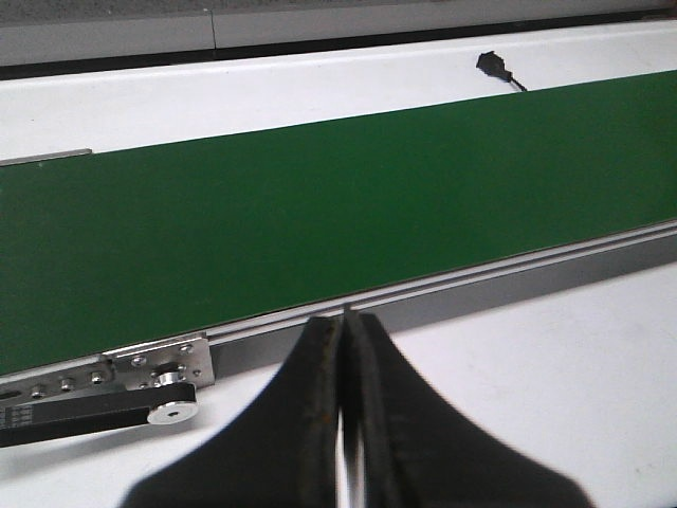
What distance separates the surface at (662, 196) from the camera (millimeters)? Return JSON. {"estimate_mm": 380}
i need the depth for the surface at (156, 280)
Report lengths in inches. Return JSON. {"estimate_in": 11.9}
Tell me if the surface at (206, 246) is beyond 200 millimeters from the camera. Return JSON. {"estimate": true}
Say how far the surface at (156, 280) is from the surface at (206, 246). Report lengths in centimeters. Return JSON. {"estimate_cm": 3.6}
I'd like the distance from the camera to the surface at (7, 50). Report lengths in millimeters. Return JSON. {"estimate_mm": 480}
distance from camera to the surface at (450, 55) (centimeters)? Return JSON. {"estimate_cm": 58.3}
